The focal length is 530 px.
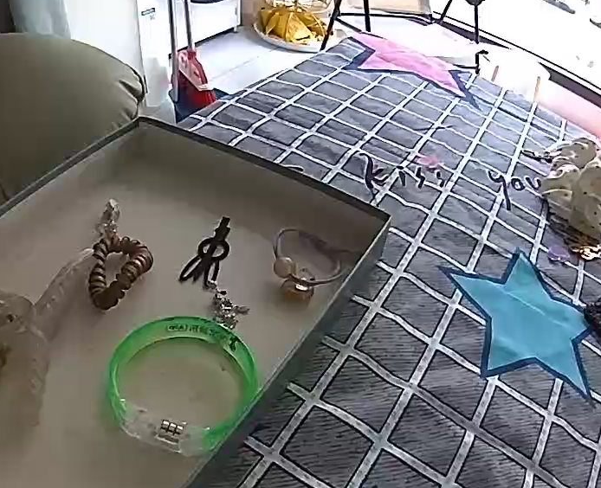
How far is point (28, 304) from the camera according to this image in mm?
283

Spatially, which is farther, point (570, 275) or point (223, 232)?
point (570, 275)

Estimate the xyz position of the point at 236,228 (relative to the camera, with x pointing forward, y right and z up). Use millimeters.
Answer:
(358, -42, 10)

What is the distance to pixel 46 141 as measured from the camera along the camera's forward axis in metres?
0.576

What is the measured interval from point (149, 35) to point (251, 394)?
144.4 centimetres

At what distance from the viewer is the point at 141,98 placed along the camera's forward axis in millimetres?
668

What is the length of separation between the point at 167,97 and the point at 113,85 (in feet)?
2.993

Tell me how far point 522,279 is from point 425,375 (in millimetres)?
132

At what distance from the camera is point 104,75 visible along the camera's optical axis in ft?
2.105

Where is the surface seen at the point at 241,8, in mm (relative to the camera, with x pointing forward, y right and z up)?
(2103, -196, 1007)

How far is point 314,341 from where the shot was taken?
0.932ft

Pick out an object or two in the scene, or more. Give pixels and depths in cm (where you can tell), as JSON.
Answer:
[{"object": "brown coil tie", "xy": [119, 275]}, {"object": "black clip", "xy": [210, 257], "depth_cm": 33.1}, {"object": "green bangle", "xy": [183, 383]}, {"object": "white scrunchie", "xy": [580, 180], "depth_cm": 42.3}]

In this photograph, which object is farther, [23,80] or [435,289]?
[23,80]

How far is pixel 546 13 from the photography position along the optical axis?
6.363ft

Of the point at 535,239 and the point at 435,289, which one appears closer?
the point at 435,289

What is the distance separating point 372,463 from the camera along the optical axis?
0.826 feet

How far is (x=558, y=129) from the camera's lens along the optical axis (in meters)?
0.602

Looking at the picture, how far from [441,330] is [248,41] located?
6.451 feet
